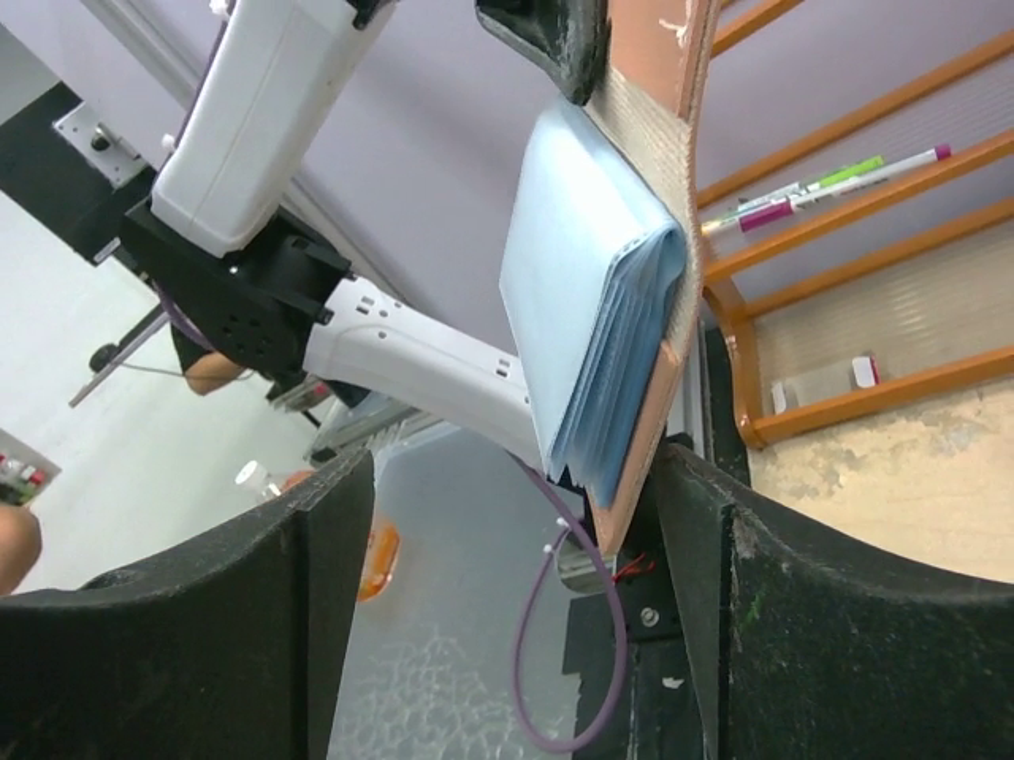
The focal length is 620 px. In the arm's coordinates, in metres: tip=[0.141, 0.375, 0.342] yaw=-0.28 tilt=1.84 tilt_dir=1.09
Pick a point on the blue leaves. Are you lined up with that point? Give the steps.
Blue leaves: pixel (590, 303)
Going straight down, the gripper lands: below the image
Offset right in the image ≈ 0.038 m
Offset up in the image ≈ -0.013 m (measured parallel to the ground, though from here the point appears above the landing spot)
Image right, in the arm's axes = (cos(yaw), sin(yaw)) = (cos(-0.28), sin(-0.28)) = (0.961, -0.276)
Image up, in the arm's axes = (-sin(yaw), cos(yaw)) = (0.276, 0.961)
Move = offset right × image right + offset up × image up = 0.038 × (0.961, -0.276) + (-0.013) × (0.276, 0.961) = (0.033, -0.023) m
New position = tip + move = (0.141, 0.375) + (0.033, -0.023) = (0.174, 0.352) m
Distance to move = √(0.033² + (-0.023)²) = 0.040 m
Lined up (within 0.02 m)? 0.040 ≥ 0.02, so no
